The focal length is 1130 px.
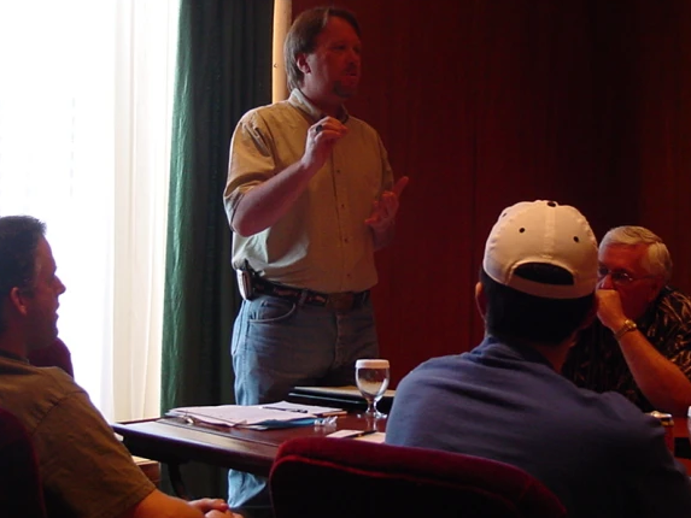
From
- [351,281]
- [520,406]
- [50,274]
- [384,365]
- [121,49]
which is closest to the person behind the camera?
[520,406]

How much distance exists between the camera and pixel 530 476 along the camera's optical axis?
4.08 feet

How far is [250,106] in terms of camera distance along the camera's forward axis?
163 inches

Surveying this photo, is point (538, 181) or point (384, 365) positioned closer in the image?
point (384, 365)

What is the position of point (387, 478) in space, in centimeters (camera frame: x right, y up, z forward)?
(5, -25, 128)

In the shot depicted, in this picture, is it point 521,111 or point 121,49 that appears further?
point 521,111

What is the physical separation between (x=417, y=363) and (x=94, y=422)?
2.93 metres

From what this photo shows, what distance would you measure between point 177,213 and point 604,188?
266 cm

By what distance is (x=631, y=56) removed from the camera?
579cm

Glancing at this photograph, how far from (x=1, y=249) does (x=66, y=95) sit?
6.63ft

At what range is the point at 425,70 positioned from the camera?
4850 millimetres

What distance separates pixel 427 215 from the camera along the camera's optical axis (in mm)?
4870

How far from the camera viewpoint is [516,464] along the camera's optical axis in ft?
4.71

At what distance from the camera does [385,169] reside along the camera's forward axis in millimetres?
3537

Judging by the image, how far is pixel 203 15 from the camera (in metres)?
4.06

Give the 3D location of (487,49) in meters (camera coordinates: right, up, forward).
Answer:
(0.65, 0.96, 5.16)

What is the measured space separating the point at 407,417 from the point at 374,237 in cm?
178

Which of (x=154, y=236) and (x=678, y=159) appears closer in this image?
(x=154, y=236)

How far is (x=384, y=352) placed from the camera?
15.4 feet

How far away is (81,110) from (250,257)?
1093mm

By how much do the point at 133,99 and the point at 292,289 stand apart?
1.26 meters

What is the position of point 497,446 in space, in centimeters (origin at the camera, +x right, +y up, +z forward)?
(19, -24, 146)

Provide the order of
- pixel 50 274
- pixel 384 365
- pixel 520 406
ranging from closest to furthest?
pixel 520 406, pixel 50 274, pixel 384 365
